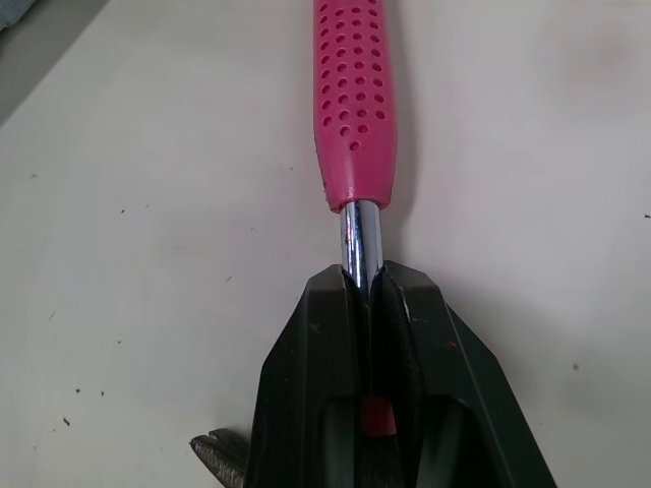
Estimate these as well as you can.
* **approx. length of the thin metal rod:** 2cm
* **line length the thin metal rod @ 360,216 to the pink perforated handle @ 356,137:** 2cm
